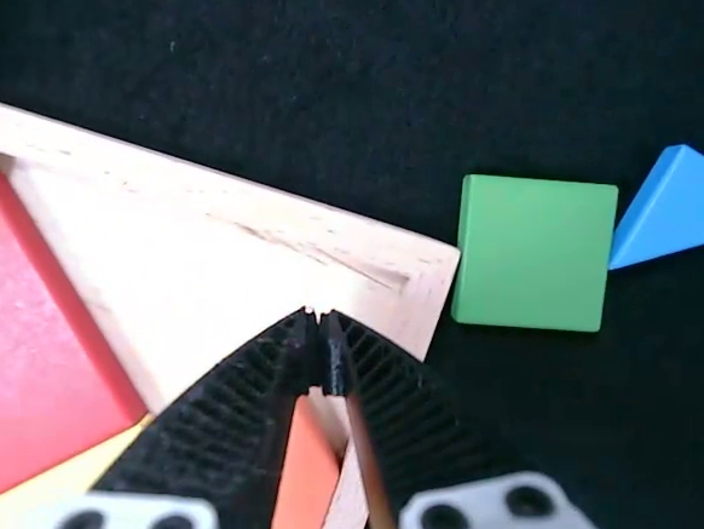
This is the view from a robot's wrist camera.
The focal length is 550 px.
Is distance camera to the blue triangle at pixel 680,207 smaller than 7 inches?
yes

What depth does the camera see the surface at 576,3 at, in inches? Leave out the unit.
5.2

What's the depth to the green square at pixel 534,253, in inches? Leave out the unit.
5.1

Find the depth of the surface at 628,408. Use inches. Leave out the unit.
5.7

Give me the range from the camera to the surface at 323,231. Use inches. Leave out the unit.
5.1

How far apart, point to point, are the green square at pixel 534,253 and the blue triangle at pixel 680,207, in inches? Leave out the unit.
1.5

